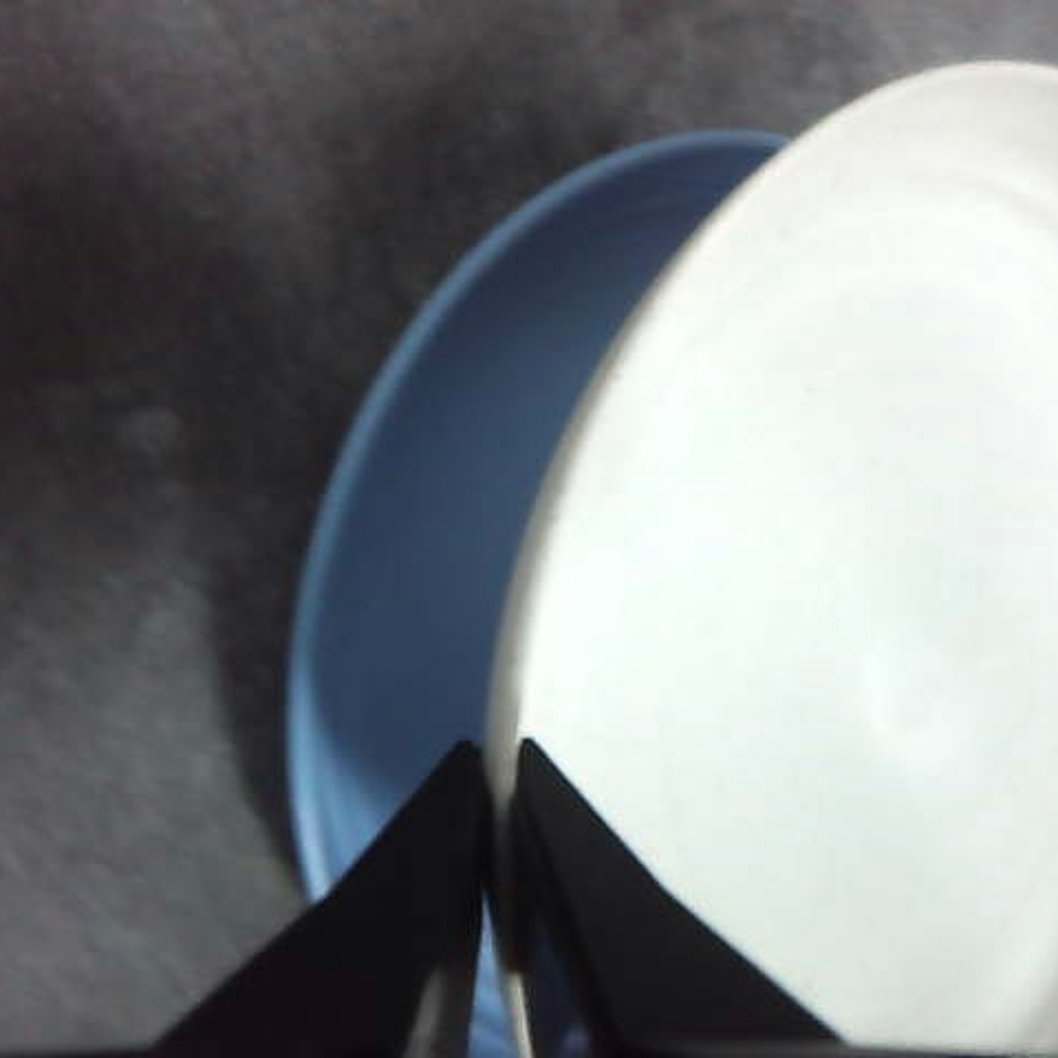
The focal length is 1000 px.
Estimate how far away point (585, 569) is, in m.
0.130
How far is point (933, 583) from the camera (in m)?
0.177
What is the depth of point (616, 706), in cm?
13.4
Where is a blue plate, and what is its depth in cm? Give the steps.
Pixel: (419, 574)
Edge pixels: (294, 823), (635, 149)
Size in pixels = sqrt((635 - 294)**2 + (823 - 149)**2) = 755 px
Physical size ~ 13.9 cm
Distance from the camera = focal length * physical size / size in pixels = 1000 * 13.9 / 755 = 18.4 cm
